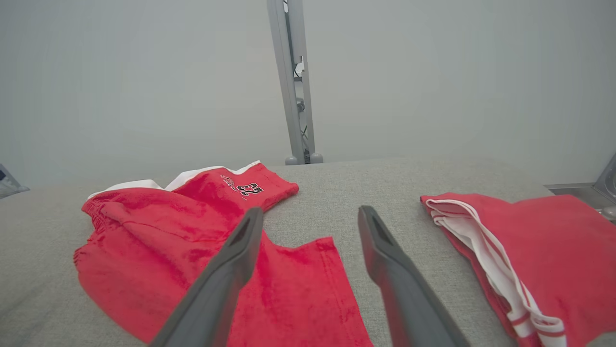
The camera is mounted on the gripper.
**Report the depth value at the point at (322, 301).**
About 19.2 cm.

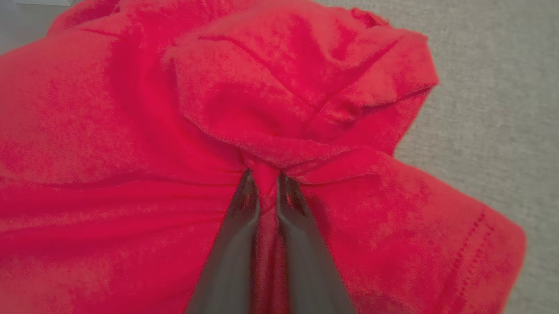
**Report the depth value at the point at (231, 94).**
About 10.0 cm.

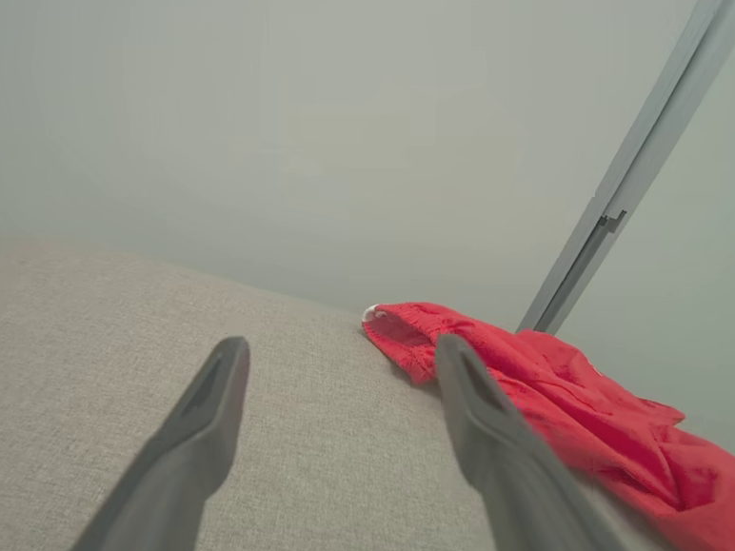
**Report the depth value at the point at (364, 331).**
About 40.6 cm.

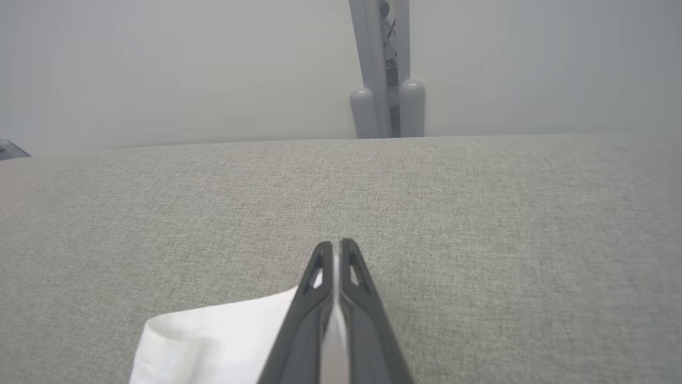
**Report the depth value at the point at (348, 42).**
About 40.6 cm.

